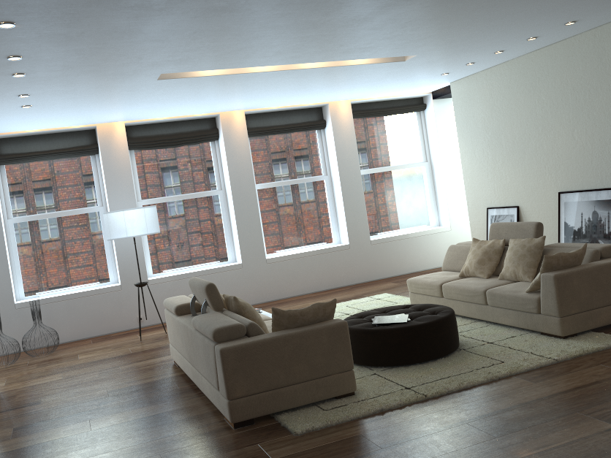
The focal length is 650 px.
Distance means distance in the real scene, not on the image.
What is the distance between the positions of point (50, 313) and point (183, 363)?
3.72 meters

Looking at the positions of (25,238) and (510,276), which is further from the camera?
(25,238)

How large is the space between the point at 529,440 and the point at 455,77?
696 centimetres

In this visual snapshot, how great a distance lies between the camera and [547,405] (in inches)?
168

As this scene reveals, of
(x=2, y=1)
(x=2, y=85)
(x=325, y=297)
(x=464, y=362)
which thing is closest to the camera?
(x=2, y=1)

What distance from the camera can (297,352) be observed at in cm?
476

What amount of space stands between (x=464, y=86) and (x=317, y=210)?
305 centimetres

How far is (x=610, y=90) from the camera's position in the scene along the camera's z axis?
24.5 ft

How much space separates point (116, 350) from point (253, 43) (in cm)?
430

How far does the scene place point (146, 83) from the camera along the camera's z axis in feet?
22.4

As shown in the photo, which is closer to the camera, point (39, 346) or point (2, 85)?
point (2, 85)

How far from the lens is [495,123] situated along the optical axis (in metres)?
9.38

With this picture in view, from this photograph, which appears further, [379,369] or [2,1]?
[379,369]

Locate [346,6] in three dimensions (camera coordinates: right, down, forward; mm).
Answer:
(321, -1759, 5098)

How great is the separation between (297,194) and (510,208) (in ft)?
11.0

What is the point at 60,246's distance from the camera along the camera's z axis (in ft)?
30.7

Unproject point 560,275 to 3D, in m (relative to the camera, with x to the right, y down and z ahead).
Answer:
(2.18, 0.39, 5.63)

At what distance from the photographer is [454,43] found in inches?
283

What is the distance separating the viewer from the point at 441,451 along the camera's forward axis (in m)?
3.77

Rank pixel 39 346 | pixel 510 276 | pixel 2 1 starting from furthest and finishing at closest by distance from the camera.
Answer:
pixel 39 346
pixel 510 276
pixel 2 1

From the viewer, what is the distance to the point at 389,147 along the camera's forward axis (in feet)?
37.3

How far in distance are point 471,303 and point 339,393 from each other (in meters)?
2.47

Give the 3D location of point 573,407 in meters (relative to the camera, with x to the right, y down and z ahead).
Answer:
(1.68, 1.12, 4.15)
